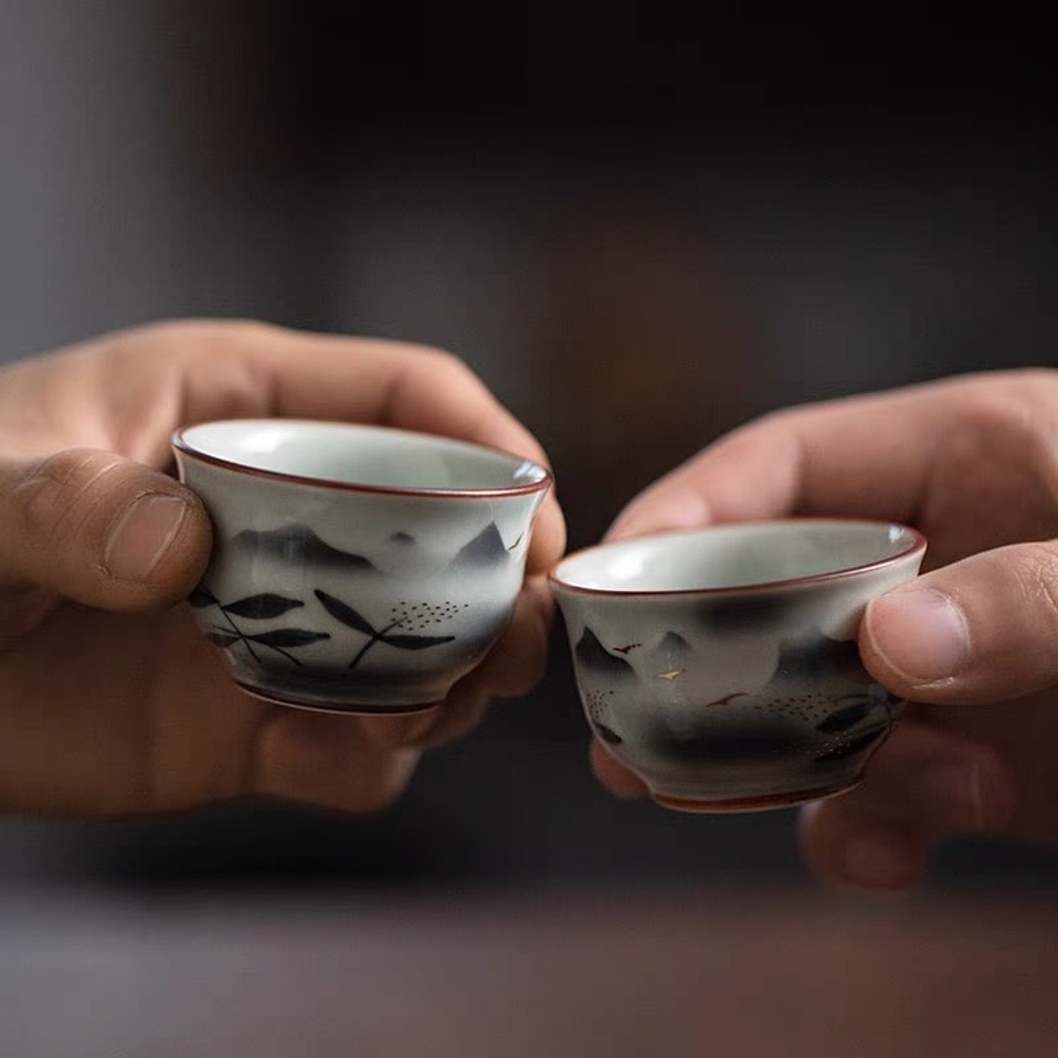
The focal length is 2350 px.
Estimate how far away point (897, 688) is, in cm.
38.6
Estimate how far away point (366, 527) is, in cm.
38.3
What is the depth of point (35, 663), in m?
0.495
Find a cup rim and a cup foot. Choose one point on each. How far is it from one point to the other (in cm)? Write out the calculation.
Cup rim: pixel (365, 487), depth ≈ 38.1 cm
Cup foot: pixel (331, 704), depth ≈ 40.2 cm
Gap in the image plane ≈ 3.8 cm
Depth gap = 40.2 - 38.1 = 2.1 cm
Total distance = √(gap in the image plane² + depth gap²) = √(3.8² + 2.1²) = 4.3 cm
